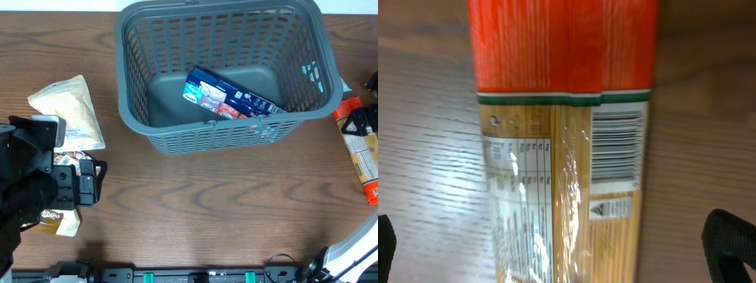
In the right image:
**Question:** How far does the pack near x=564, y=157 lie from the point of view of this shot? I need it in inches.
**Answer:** Its depth is about 4.7 in.

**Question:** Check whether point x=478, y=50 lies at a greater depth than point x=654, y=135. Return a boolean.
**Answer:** False

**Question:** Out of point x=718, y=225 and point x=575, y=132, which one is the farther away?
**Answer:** Point x=575, y=132 sits farther back.

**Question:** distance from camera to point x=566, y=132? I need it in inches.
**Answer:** The camera is 4.6 in from point x=566, y=132.

